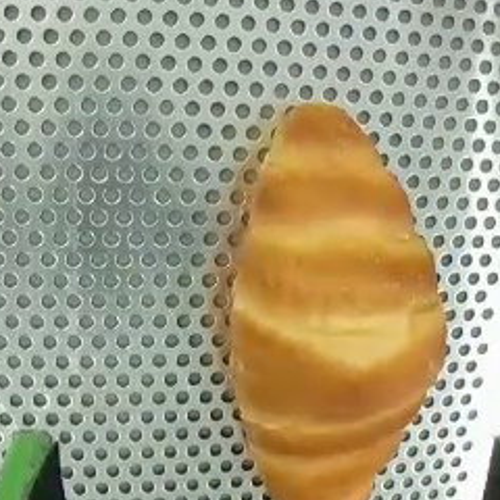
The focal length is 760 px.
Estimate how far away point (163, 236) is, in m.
0.242
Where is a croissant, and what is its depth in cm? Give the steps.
Location: (334, 317)
Edges: (228, 320), (444, 320)
Apparent size = 444 - 228 = 216 px
Actual size: about 6.5 cm
Depth = focal length * actual size / apparent size = 760 * 6.5 / 216 = 22.9 cm
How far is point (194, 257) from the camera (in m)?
0.247
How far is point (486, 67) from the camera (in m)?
0.254
